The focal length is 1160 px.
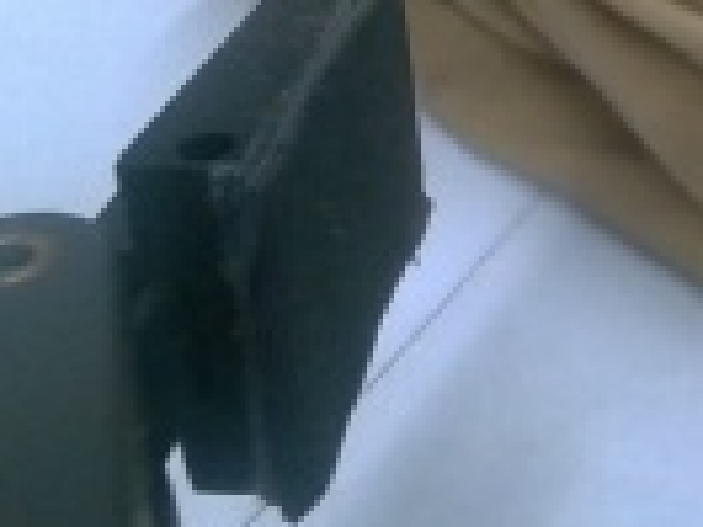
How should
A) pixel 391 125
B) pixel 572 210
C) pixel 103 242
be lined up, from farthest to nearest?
pixel 572 210
pixel 391 125
pixel 103 242

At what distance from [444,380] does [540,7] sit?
0.152 feet

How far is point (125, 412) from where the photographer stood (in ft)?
0.23

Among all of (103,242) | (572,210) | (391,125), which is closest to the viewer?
(103,242)

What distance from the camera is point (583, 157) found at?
0.490ft

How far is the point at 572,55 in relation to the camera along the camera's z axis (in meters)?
0.14

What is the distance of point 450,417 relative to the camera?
141 mm

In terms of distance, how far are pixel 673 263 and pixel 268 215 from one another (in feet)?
0.26

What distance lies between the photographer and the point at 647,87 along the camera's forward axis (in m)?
0.14

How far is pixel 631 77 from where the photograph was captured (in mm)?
135

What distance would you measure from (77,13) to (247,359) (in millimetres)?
99

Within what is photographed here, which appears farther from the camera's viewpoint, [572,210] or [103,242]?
[572,210]

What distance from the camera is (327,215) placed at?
92 mm

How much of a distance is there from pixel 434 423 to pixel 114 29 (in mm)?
71

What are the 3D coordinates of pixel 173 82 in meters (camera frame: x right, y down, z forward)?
(-0.023, -0.024, 0.163)

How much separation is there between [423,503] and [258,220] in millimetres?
66

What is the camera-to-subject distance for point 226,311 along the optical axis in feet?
0.27

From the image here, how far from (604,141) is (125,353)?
91 mm

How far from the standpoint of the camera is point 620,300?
0.474 ft

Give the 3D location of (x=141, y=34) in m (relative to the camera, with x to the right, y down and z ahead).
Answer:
(-0.027, -0.031, 0.167)

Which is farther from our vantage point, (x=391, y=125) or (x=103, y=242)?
(x=391, y=125)

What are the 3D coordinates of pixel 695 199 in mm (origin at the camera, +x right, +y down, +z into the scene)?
(43, -8, 143)
